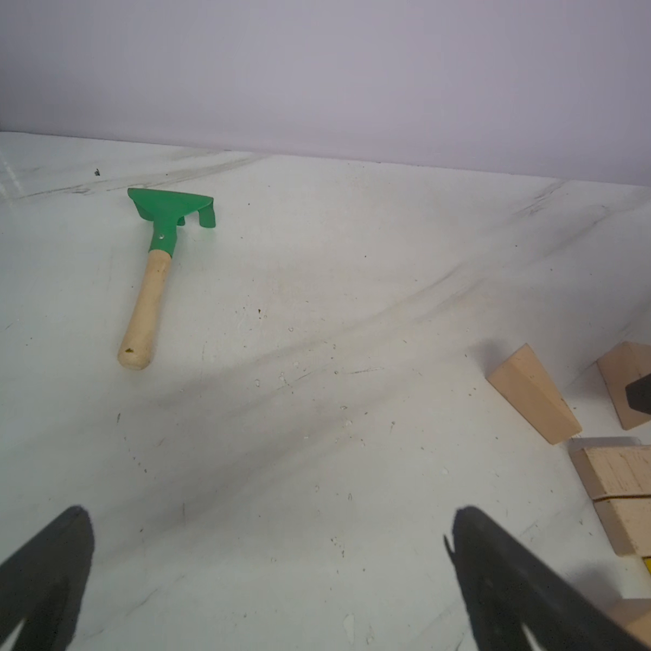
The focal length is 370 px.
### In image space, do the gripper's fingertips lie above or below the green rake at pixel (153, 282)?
below

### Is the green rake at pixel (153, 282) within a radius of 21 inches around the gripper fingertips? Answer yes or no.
yes

